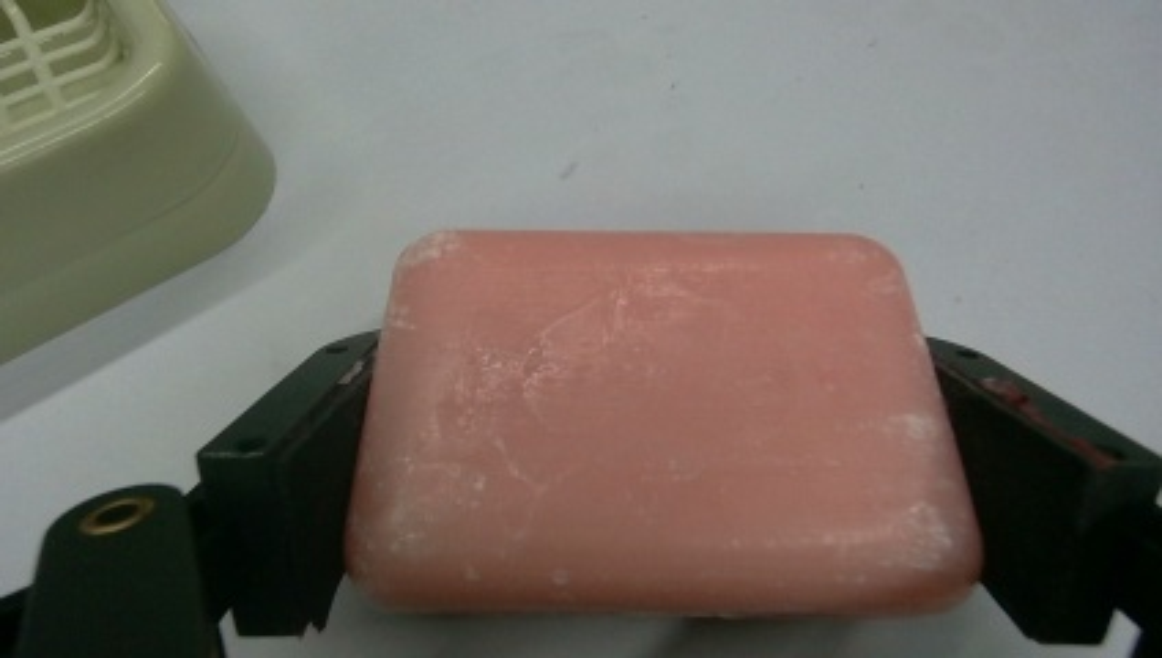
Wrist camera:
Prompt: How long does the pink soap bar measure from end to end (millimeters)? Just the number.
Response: 71

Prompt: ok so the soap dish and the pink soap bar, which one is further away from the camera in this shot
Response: soap dish

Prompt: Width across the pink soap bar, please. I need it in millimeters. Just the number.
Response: 48

